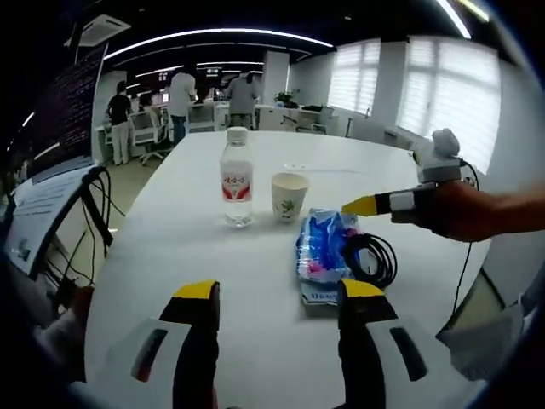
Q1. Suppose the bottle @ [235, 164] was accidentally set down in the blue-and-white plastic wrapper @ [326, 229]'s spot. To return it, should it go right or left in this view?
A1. Left.

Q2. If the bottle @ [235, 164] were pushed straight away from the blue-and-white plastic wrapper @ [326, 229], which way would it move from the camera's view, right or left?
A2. Left.

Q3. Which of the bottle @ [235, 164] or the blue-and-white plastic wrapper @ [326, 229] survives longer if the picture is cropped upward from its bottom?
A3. The bottle.

